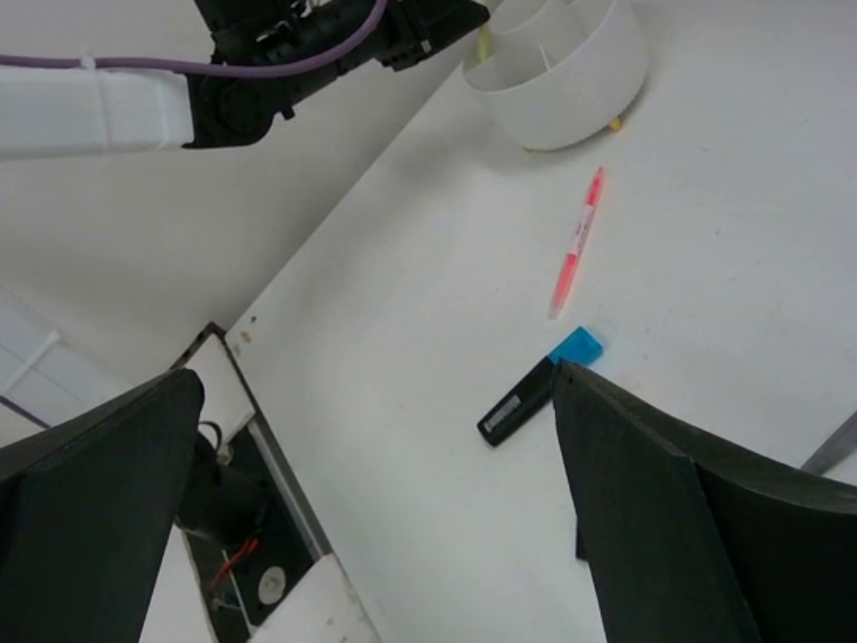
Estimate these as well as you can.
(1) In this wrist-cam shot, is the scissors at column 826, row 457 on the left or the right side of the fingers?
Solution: Right
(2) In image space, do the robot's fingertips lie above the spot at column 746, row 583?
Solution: Yes
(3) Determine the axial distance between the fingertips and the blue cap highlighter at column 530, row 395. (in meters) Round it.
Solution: About 0.14 m
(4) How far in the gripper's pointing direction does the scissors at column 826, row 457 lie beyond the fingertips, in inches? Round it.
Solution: About 2 in
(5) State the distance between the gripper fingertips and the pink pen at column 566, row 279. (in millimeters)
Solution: About 361 mm
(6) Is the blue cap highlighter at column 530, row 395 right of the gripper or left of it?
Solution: Right
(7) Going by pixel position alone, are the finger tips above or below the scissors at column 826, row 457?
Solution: Above
